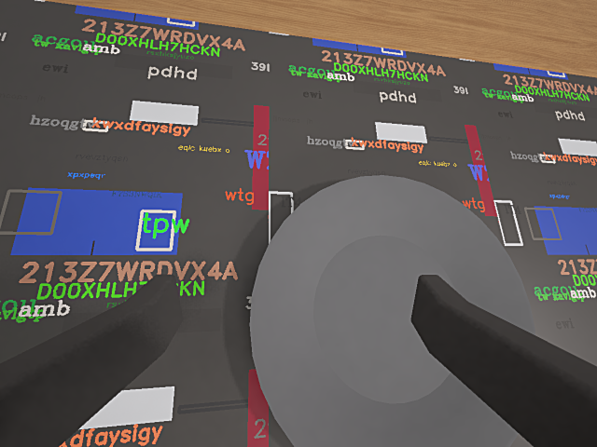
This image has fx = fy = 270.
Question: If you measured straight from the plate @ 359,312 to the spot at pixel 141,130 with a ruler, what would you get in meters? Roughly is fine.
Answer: 0.22

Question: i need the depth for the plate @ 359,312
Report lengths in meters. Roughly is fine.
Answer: 0.20

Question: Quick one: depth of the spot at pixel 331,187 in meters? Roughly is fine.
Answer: 0.21

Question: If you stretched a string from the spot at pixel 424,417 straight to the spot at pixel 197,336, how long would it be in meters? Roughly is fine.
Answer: 0.17

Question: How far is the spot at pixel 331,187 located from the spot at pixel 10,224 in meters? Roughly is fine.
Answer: 0.22

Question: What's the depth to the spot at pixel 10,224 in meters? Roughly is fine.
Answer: 0.18

